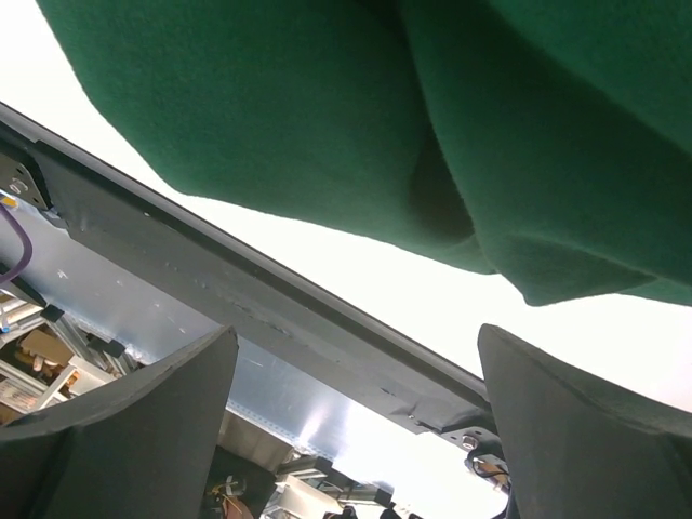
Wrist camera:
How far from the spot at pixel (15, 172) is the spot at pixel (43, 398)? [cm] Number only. 289.4
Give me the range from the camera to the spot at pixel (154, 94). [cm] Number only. 8.1
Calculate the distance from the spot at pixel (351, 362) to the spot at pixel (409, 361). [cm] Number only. 6.2
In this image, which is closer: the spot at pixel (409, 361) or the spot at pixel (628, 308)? spot at pixel (628, 308)
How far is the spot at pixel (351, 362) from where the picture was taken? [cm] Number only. 36.6
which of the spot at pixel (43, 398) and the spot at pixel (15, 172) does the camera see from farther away spot at pixel (43, 398)
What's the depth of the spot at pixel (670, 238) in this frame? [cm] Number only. 7.2
